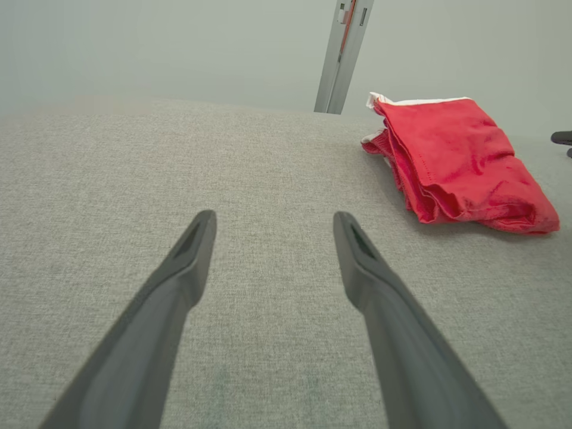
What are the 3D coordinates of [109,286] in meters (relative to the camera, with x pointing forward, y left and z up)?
(0.177, 0.113, -0.046)

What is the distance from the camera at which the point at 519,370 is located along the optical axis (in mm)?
189

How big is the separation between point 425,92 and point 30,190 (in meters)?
0.847

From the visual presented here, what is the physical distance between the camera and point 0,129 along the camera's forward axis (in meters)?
0.304

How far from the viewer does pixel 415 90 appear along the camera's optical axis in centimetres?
75.8

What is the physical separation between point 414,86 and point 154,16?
0.648 m

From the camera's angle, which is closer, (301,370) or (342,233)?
(342,233)

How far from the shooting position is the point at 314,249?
224 mm

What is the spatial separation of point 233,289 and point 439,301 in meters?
0.145

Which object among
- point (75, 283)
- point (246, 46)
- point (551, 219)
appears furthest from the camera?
point (246, 46)

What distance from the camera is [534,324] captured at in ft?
0.699

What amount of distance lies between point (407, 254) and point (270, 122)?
248 millimetres

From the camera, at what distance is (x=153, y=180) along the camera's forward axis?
0.254 meters

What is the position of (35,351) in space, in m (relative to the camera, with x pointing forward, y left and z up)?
(0.146, 0.137, -0.075)

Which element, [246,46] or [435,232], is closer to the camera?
[435,232]

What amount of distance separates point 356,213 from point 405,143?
80 mm

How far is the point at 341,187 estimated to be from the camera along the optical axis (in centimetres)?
28.6

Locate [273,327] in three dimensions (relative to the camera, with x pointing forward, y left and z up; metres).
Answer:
(0.179, 0.007, -0.069)

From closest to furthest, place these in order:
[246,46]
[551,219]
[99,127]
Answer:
[551,219]
[99,127]
[246,46]

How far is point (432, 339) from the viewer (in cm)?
6.4

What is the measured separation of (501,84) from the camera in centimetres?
76.5

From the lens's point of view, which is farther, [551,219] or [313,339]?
[551,219]

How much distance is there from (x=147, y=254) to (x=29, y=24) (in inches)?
29.81
